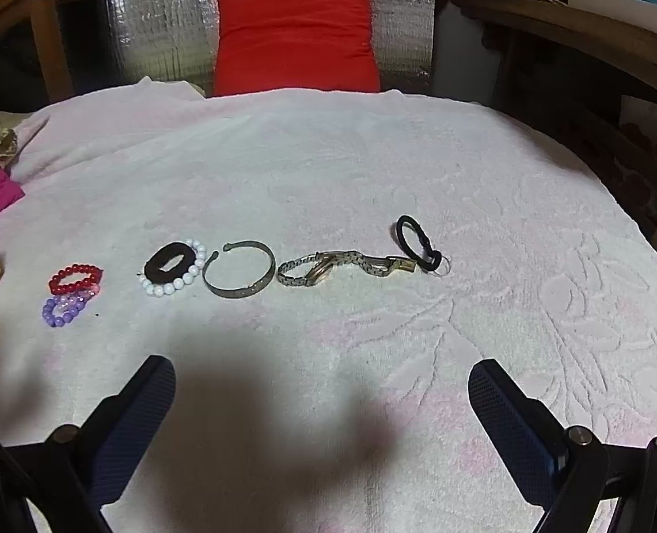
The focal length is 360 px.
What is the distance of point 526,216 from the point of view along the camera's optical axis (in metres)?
0.349

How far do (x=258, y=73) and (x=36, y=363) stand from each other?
28.54 inches

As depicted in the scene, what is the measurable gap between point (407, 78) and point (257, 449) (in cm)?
102.6

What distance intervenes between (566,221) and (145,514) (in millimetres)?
475

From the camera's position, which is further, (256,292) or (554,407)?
(256,292)

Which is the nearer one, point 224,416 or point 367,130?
point 224,416

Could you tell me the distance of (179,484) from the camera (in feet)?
0.542

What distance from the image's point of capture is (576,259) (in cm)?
29.9

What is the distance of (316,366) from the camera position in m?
0.227

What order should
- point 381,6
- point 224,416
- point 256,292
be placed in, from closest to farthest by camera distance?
point 224,416, point 256,292, point 381,6

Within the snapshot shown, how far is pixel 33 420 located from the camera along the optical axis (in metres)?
0.182

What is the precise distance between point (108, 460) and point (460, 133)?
0.571 m

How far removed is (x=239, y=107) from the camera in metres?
0.594

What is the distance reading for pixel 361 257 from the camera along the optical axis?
29.9 cm

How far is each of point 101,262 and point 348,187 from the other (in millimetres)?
274

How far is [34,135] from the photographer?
20.18 inches

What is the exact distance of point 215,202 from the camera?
367 millimetres

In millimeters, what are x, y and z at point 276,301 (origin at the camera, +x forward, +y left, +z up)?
(266, 39, -27)

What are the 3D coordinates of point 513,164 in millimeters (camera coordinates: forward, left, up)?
(432, -259, 140)

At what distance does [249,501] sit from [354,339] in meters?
0.129

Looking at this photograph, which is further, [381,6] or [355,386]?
[381,6]

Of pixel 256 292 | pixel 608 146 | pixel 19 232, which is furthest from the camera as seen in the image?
pixel 608 146

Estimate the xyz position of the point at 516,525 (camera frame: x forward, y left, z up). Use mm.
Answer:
(141, -109, -149)
